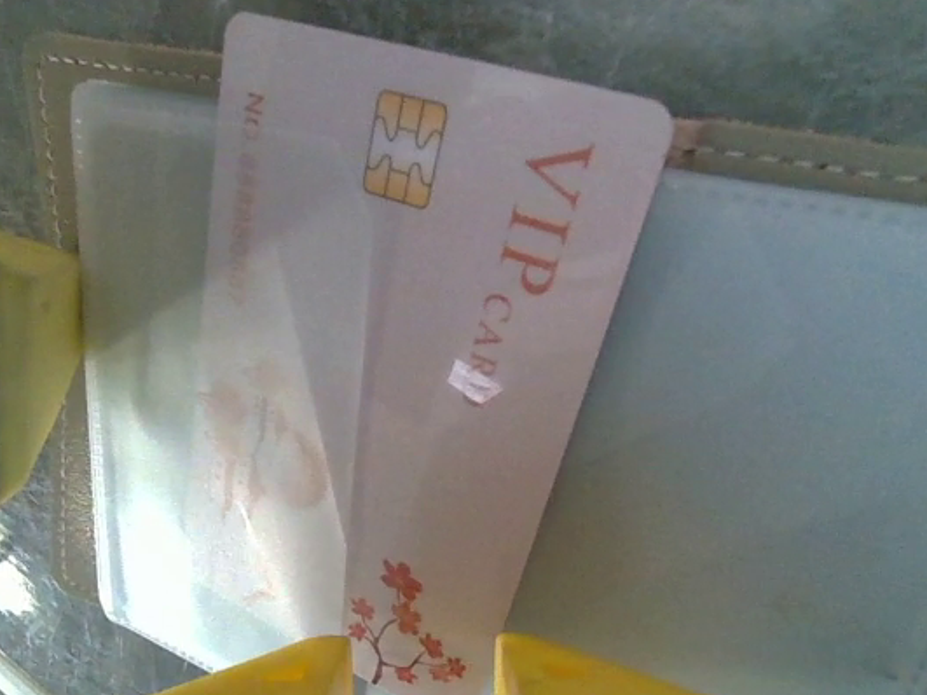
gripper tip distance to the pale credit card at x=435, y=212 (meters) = 0.06
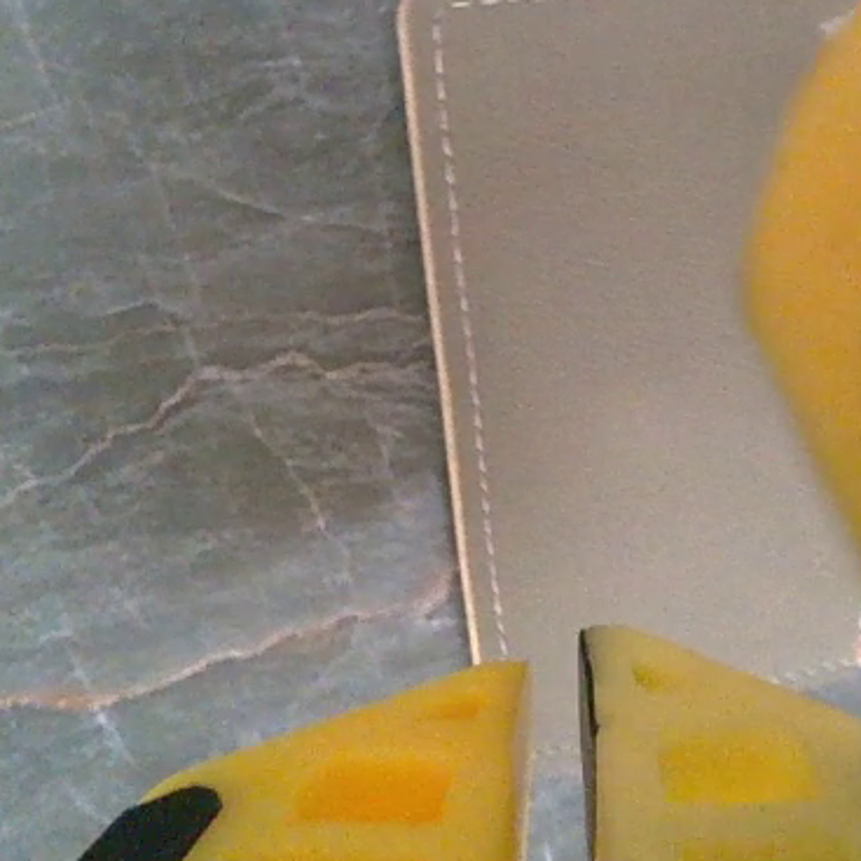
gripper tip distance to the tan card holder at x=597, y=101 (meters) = 0.06
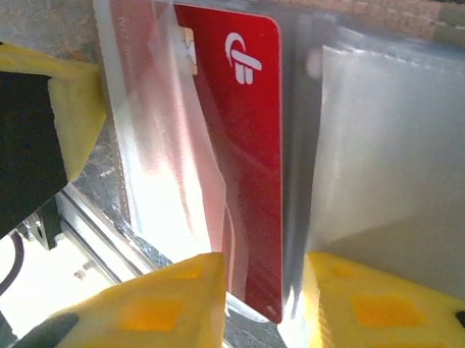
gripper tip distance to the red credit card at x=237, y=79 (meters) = 0.04
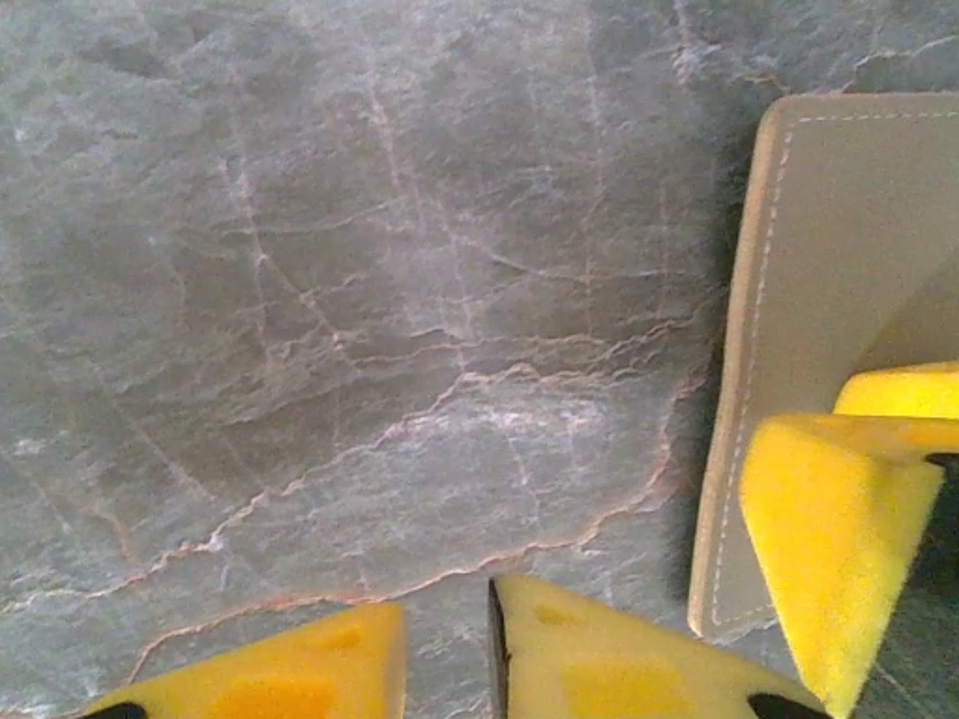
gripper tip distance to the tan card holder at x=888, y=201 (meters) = 0.11
